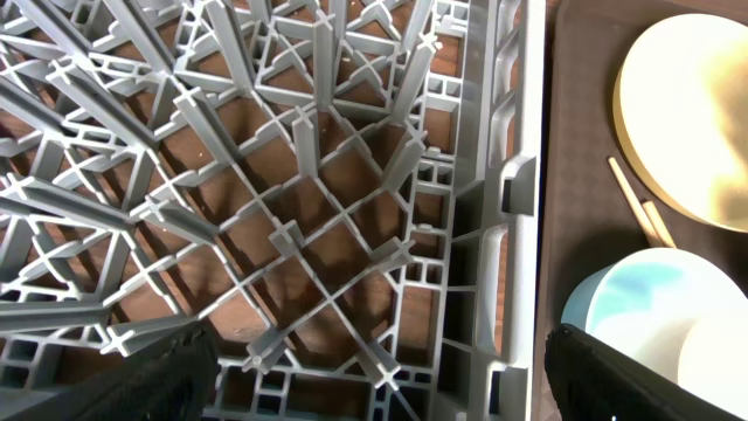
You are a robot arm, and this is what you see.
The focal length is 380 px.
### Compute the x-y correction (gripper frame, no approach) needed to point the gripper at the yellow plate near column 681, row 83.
25.5 cm right, then 3.0 cm up

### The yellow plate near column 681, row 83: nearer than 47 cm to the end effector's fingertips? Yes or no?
yes

